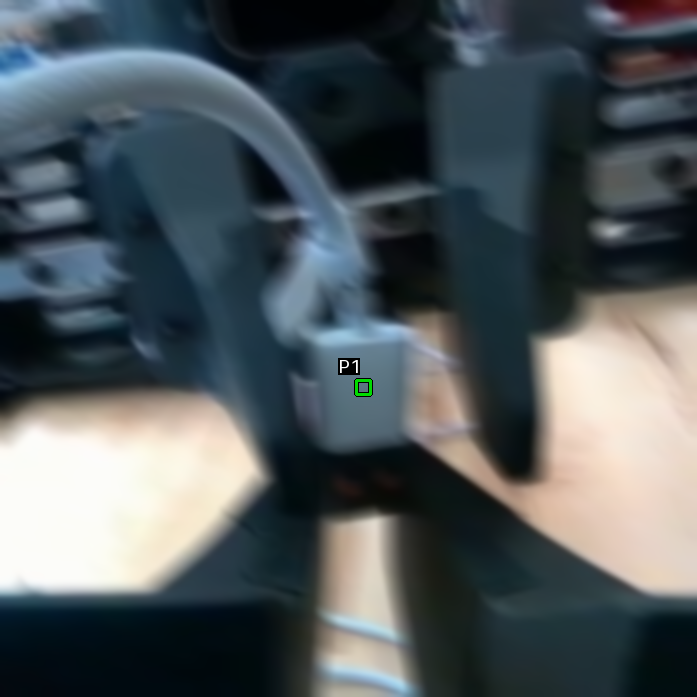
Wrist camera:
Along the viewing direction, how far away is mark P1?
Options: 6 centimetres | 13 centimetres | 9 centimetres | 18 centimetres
9 centimetres
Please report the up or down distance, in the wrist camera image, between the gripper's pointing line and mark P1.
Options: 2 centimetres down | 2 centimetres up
2 centimetres up
